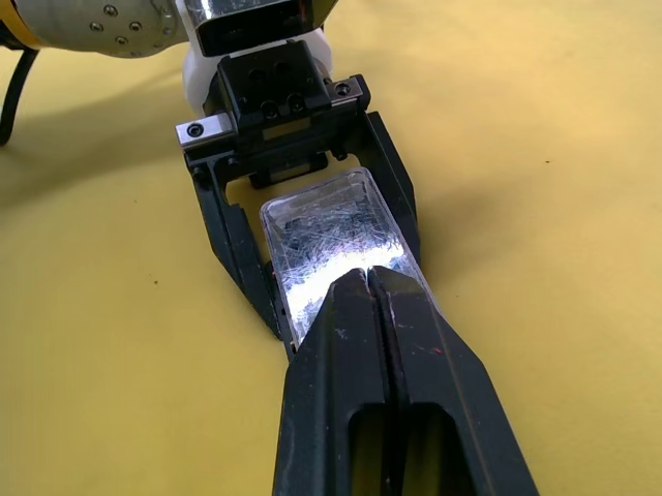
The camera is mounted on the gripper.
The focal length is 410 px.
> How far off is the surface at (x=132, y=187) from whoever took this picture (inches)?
6.8 inches from the camera.
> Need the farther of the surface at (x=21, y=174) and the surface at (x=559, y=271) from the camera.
The surface at (x=21, y=174) is further.
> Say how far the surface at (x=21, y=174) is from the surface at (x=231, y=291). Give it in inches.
Around 5.1 inches.
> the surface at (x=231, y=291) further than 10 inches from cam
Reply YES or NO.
NO
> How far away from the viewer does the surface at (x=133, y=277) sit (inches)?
I'd say 5.7 inches.
